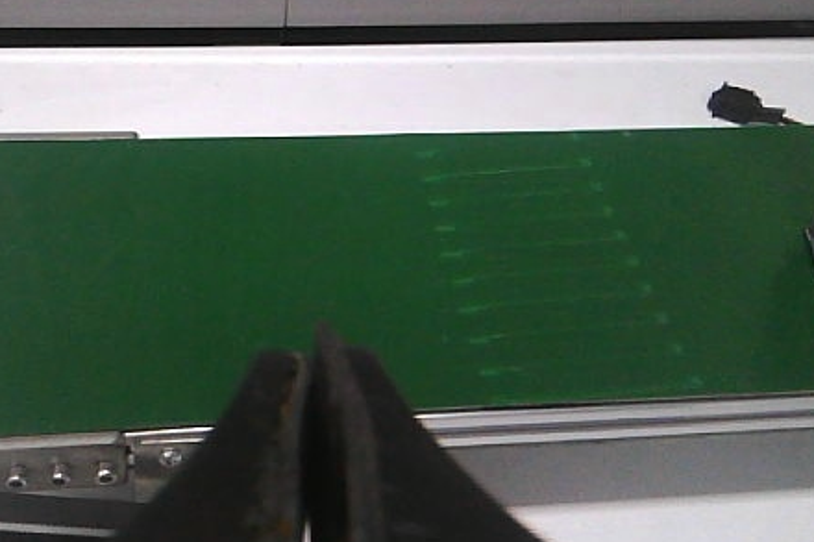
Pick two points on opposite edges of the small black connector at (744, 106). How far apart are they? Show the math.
True size ~ 5.0 cm
Opposite edges: (710, 98), (791, 118)
Apparent size = sqrt((791 - 710)**2 + (118 - 98)**2) = 83 px
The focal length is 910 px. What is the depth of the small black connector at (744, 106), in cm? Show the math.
Depth = focal length * true size / apparent size = 910 * 5.0 / 83 = 54.8 cm
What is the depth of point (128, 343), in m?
0.333
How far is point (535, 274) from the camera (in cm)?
36.9
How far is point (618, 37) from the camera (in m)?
0.619
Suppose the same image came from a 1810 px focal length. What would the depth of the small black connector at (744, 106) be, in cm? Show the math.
Depth = focal length * true size / apparent size = 1810 * 5.0 / 83 = 109.0 cm
